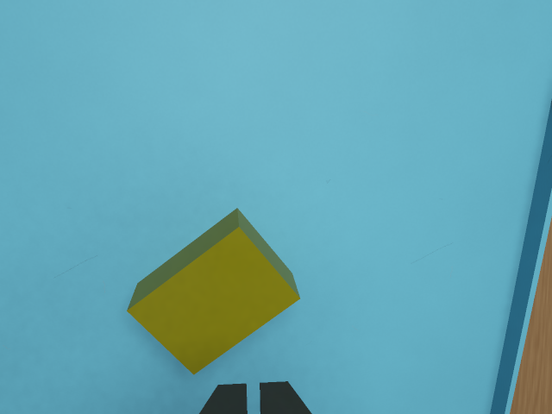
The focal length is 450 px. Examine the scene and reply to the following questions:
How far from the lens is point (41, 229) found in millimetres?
156

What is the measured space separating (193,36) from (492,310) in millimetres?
158

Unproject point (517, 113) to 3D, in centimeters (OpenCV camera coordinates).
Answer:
(8.7, -3.4, 16.1)

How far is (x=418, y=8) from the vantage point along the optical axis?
0.146 meters

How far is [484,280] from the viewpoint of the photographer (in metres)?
0.182

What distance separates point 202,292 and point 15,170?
0.074 m

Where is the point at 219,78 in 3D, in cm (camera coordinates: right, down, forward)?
(-1.8, -4.2, 14.6)

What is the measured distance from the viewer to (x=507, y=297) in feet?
0.610

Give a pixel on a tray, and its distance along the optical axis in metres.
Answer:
(318, 160), 0.159 metres

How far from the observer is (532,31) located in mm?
153

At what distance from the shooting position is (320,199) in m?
0.163

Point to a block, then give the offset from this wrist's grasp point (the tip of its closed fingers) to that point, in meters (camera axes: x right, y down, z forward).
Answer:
(214, 292), offset (-0.015, -0.022, 0.037)

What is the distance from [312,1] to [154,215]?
0.291 feet

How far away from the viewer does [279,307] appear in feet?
0.504

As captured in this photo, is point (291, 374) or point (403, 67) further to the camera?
point (291, 374)

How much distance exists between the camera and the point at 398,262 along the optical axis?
17.5cm

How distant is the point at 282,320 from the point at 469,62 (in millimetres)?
116

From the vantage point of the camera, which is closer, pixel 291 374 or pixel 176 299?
pixel 176 299
